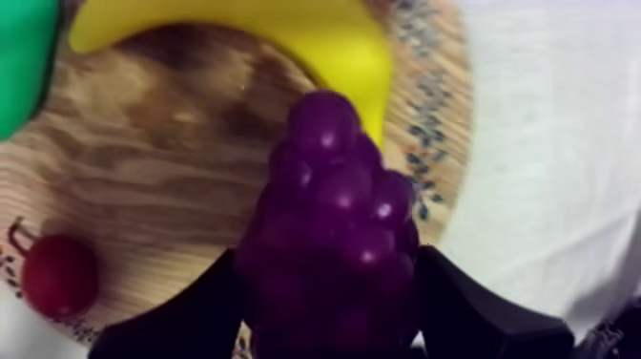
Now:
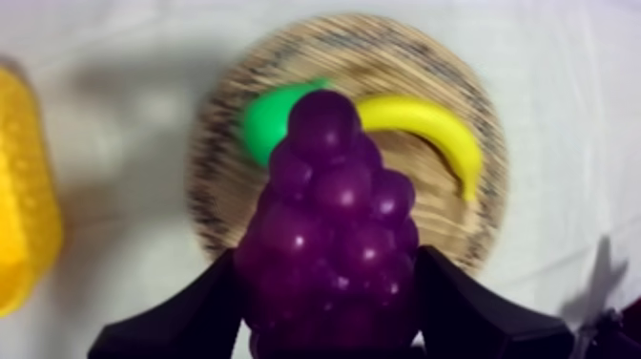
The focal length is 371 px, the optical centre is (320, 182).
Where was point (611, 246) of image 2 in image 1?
out of view
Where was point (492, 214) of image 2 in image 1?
[440, 173]
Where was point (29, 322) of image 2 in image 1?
out of view
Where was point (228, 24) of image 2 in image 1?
out of view
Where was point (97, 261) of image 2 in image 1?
out of view
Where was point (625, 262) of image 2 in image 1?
out of view
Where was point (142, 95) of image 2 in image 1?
out of view
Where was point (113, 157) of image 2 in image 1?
out of view
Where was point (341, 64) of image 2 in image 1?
out of view
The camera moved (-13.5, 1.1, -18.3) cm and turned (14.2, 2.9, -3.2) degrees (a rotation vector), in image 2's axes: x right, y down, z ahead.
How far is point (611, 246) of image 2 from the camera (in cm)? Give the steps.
Same point in image 1: out of view, so can't triangulate
Estimated depth ≈ 43.4 cm
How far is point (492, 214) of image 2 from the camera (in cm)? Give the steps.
Same point in image 1: (440, 173)
Lens distortion: too large to triangulate
Estimated depth ≈ 37.1 cm
